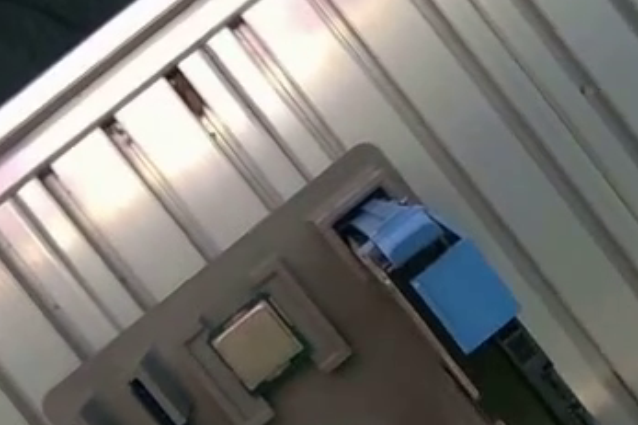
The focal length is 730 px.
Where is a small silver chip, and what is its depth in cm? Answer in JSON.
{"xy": [256, 343], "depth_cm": 34.2}
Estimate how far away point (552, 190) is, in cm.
36.5
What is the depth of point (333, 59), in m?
0.362
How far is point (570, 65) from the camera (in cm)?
36.9
